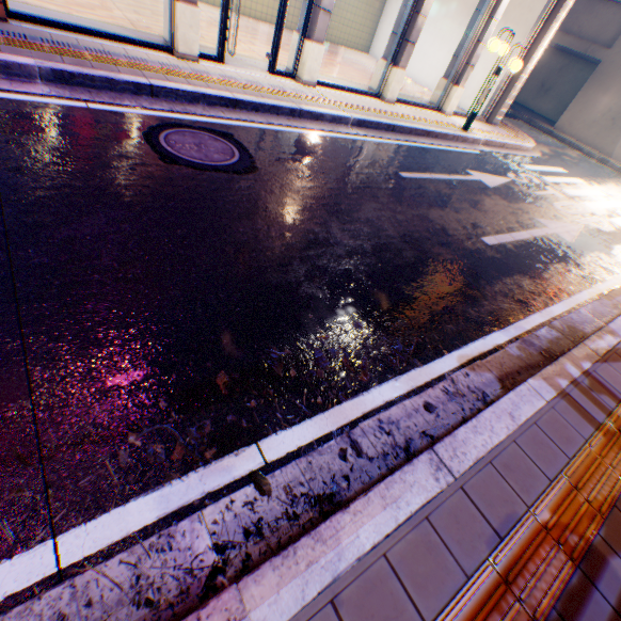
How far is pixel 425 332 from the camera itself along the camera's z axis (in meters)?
3.39

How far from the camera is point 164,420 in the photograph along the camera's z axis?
6.73ft

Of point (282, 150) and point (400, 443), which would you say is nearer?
point (400, 443)

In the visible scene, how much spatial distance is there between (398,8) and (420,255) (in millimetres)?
16534

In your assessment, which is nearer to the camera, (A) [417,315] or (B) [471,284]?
(A) [417,315]

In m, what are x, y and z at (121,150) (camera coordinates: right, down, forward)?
(-2.22, -1.87, 4.11)

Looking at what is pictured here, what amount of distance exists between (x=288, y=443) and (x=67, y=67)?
5854 mm

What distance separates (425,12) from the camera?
28.4ft

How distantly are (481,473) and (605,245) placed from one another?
7.84 m

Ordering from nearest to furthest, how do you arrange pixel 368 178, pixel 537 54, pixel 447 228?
pixel 447 228, pixel 368 178, pixel 537 54

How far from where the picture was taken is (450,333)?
11.5 feet

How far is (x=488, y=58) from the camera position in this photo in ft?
41.5

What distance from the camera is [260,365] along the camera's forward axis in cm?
254

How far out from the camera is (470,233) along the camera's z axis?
5558 millimetres

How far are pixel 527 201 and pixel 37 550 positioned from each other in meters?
9.76

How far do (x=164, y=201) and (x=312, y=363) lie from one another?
2.40 meters

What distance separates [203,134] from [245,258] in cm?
287

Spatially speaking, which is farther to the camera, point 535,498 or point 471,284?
point 471,284

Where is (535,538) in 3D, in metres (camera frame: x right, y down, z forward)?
(1.33, 1.35, 1.96)

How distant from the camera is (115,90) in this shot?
5144 mm

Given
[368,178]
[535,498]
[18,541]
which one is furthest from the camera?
[368,178]

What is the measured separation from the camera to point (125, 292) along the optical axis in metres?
2.65

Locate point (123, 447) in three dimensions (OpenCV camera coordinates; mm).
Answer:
(-1031, 759, 1886)
